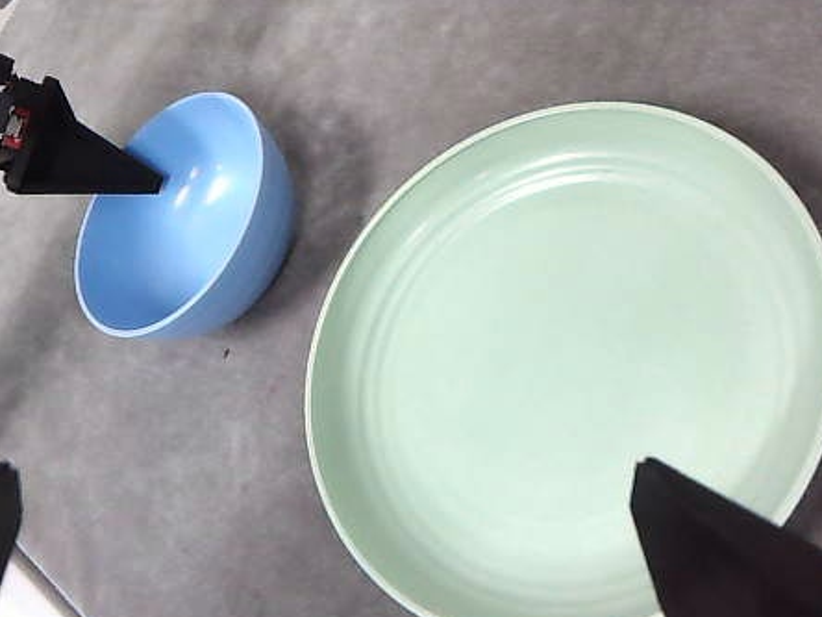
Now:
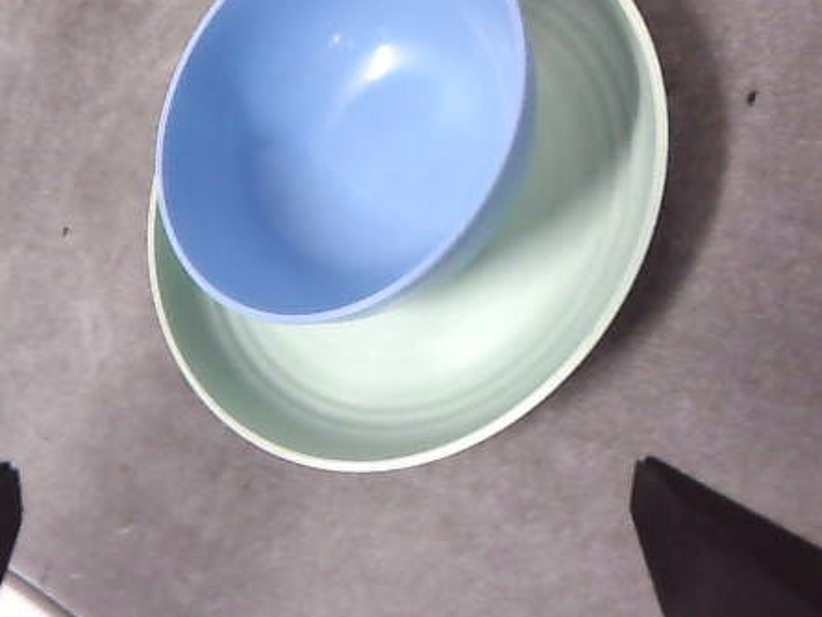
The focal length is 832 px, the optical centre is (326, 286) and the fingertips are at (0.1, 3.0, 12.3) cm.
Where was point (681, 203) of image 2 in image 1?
out of view
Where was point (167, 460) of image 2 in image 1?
[299, 595]
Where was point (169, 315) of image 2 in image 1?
[320, 453]
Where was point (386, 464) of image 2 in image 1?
out of view
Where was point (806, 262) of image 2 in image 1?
out of view
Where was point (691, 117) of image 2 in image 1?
out of view
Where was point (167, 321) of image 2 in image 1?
[318, 458]
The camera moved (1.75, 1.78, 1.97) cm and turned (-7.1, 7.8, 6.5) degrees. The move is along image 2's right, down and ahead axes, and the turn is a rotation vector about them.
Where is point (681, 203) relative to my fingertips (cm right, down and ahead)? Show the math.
Same point in image 1: out of view, so can't triangulate
Depth ≈ 25.6 cm
Right of the camera = (x − centre x) × depth / focal length = (681 − 326) × 25.6 / 832 = 10.9 cm
Down from the camera = (y − centre y) × depth / focal length = (203 − 286) × 25.6 / 832 = -2.6 cm
Offset = (right, down, depth) − fingertips = (10.9, -2.6, 25.6) − (0.1, 3.0, 12.3) = (10.8, -5.6, 13.3) cm
If I closed now, would that point be between the fingertips? no
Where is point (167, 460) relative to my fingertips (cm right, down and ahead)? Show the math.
Same point in image 1: (299, 595)
Lens distortion: small
Without the rotation = (299, 595) rotated by (7.1, -7.8, -6.5) degrees = (216, 492)
Shift in x = 216 − 167 = 49 px
Pixels from centre = 216 − 326 = -110 px
Depth = (focal length × move right − pixels from centre × move ahead) / shift = (832 × 1.75 − (-110) × 1.97) / 49 = (1456 − (-216.7)) / 49 = 1672.7 / 49 = 34.1 cm
Right of the camera = (x − centre x) × depth / focal length = (167 − 326) × 34.1 / 832 = -6.5 cm
Down from the camera = (y − centre y) × depth / focal length = (460 − 286) × 34.1 / 832 = 7.1 cm
Offset = (right, down, depth) − fingertips = (-6.5, 7.1, 34.1) − (0.1, 3.0, 12.3) = (-6.6, 4.1, 21.8) cm
If I closed now, would that point be between the fingertips? no
